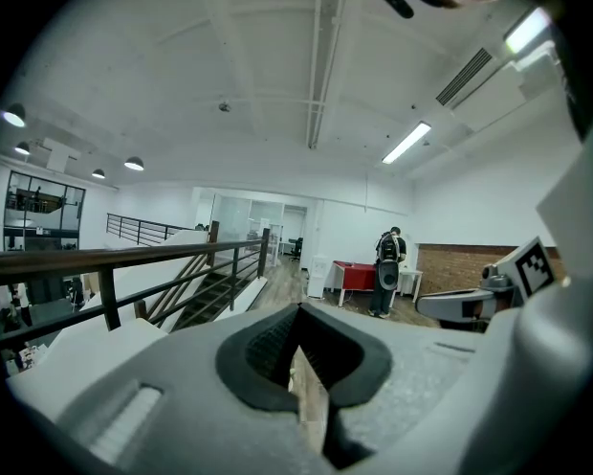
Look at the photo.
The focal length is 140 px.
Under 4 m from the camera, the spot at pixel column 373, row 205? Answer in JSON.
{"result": true}
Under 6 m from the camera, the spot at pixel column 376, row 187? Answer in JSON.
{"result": true}
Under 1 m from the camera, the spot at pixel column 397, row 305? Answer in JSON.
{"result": false}
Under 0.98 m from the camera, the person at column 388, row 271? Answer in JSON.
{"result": false}
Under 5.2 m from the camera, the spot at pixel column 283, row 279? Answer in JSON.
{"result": true}
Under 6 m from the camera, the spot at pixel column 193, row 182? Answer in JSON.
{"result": true}
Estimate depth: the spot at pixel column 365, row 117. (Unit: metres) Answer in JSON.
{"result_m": 2.06}
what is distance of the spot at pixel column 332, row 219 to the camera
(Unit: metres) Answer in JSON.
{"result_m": 3.32}
